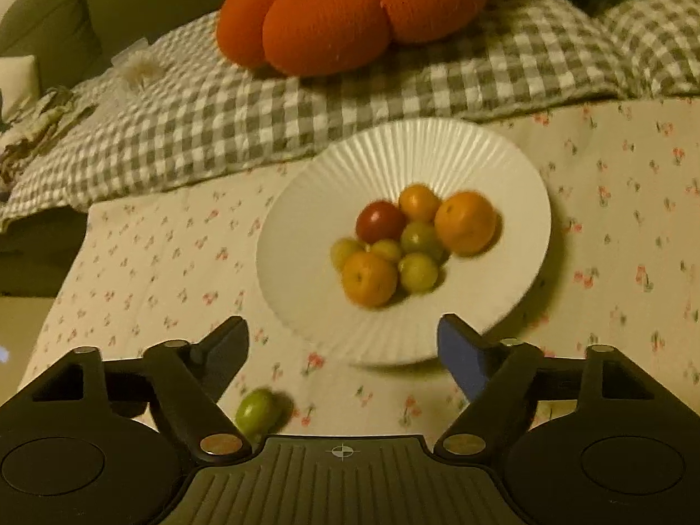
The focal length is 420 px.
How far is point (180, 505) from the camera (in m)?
0.042
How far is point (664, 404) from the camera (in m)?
0.056
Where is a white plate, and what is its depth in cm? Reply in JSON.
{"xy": [521, 184], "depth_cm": 26.5}
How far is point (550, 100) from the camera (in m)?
0.324
